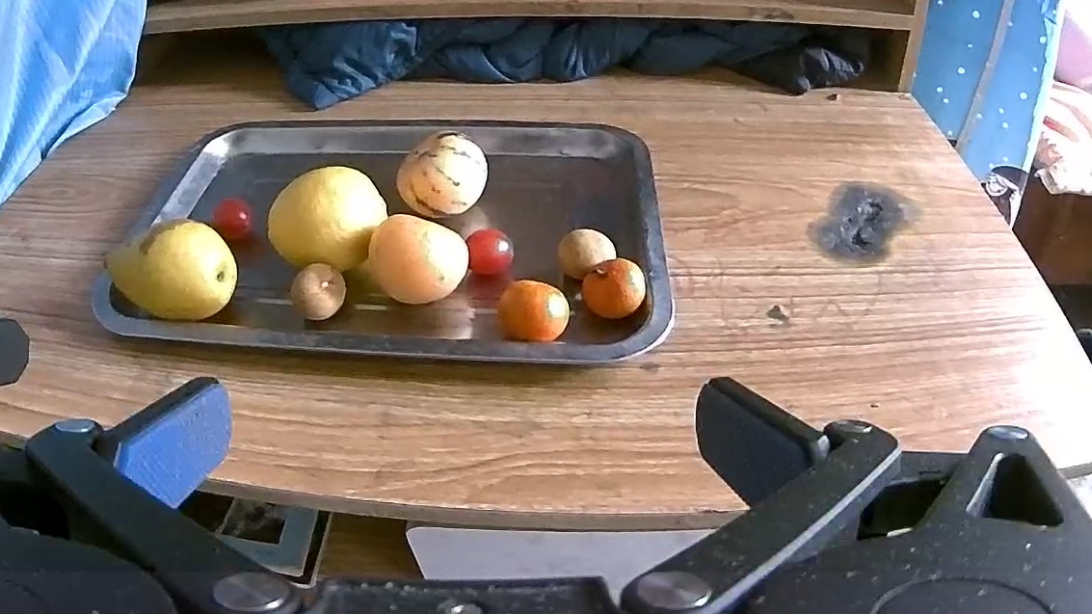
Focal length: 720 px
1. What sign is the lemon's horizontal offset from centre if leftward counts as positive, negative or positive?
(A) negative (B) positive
B
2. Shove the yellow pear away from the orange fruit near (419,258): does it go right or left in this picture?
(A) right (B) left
B
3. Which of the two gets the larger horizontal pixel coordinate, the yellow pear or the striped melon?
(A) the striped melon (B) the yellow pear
A
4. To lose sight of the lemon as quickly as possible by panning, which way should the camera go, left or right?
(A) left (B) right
B
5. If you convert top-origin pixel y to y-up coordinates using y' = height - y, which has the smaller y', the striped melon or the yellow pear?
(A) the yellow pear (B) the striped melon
A
